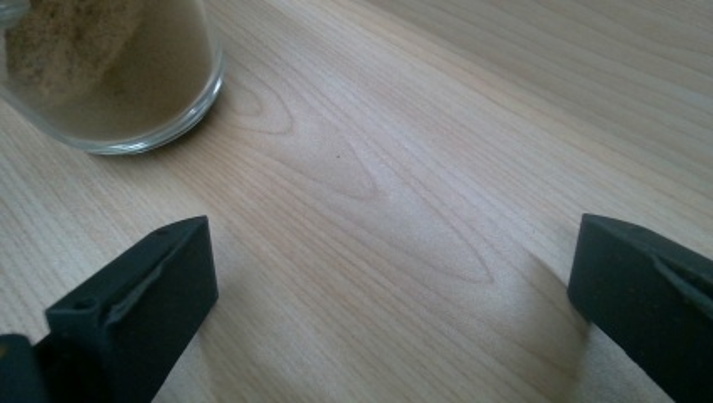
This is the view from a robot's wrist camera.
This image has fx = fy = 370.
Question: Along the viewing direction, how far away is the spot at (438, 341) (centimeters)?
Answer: 11.1 cm.

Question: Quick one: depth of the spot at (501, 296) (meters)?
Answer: 0.117 m.

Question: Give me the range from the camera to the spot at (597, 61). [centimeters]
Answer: 16.3 cm.

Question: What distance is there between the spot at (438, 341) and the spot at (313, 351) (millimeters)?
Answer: 38 mm.

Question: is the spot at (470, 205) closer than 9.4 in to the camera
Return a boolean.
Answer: True

